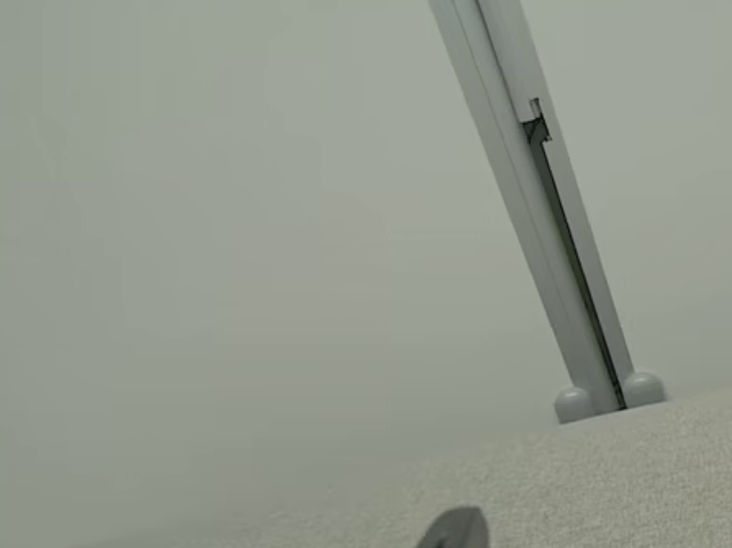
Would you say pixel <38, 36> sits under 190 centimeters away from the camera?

Yes

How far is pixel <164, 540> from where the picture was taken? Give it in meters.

0.546 meters

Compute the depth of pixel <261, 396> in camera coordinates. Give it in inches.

36.2 inches

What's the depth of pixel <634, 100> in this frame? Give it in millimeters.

695 millimeters

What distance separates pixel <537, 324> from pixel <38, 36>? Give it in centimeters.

48.6 centimeters

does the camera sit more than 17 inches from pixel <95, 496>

Yes

